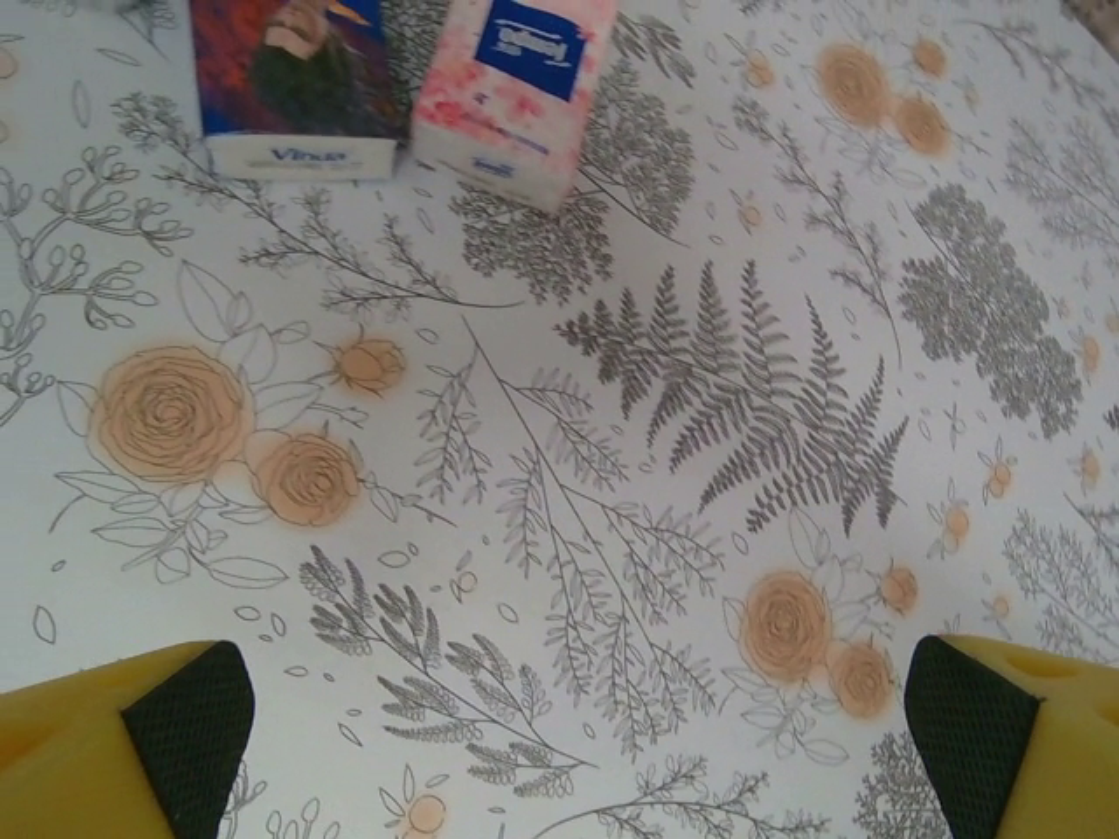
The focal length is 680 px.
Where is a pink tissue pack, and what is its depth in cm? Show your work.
Pixel: (507, 97)
Edges: (430, 67), (589, 108)
Size in the image = √((589 − 430)² + (108 − 67)²) = 164 px
Physical size ≈ 5.1 cm
Depth = focal length × physical size ÷ size in the image = 680 × 5.1 ÷ 164 = 21.1 cm
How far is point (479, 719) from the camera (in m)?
0.208
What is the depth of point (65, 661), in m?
0.173
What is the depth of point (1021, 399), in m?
0.315
